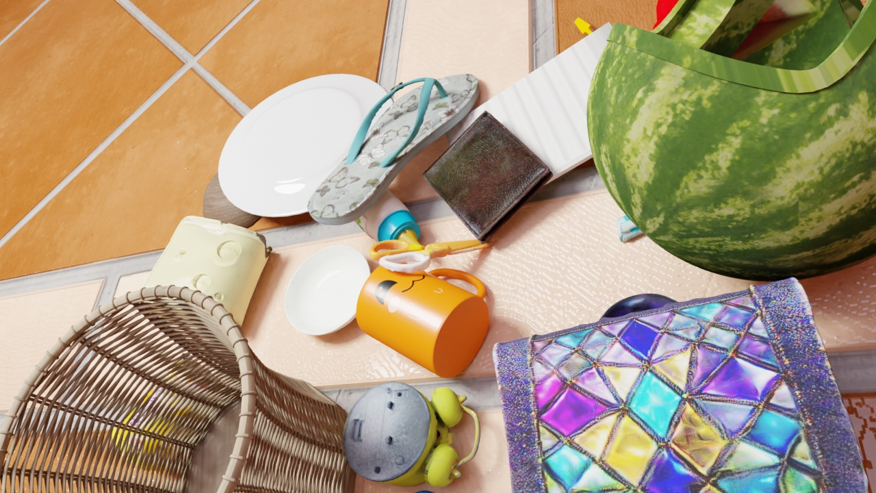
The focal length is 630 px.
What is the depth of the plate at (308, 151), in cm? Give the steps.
Edges: (349, 74), (250, 214)
True size ≈ 21.7 cm
Size in pixels = sqrt((349 - 250)^2 + (214 - 74)^2) = 171 px
Distance = focal length * true size / size in pixels = 630 * 21.7 / 171 = 79.9 cm
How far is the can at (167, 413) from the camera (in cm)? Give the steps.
Edges: (114, 426), (237, 425)
True size ≈ 12.7 cm
Size in pixels = sqrt((237 - 114)^2 + (426 - 425)^2) = 123 px
Distance = focal length * true size / size in pixels = 630 * 12.7 / 123 = 65.0 cm
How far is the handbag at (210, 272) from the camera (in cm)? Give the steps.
Edges: (165, 247), (257, 284)
True size ≈ 11.4 cm
Size in pixels = sqrt((257 - 165)^2 + (284 - 247)^2) = 99 px
Distance = focal length * true size / size in pixels = 630 * 11.4 / 99 = 72.5 cm
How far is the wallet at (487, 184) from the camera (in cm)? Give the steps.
Edges: (520, 140), (451, 209)
True size ≈ 9.9 cm
Size in pixels = sqrt((520 - 451)^2 + (209 - 140)^2) = 98 px
Distance = focal length * true size / size in pixels = 630 * 9.9 / 98 = 63.6 cm
